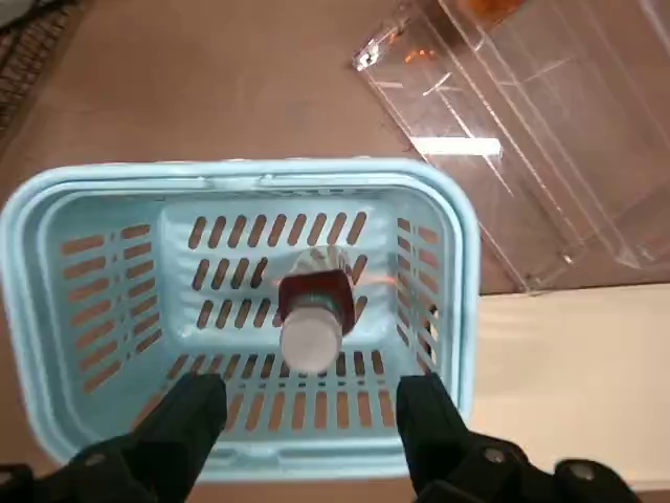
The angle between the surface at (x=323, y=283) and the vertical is 24°.
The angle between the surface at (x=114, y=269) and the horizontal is 85°.
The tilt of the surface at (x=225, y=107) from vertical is 90°.
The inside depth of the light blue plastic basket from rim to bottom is 179 millimetres.
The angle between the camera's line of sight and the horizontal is 80°.
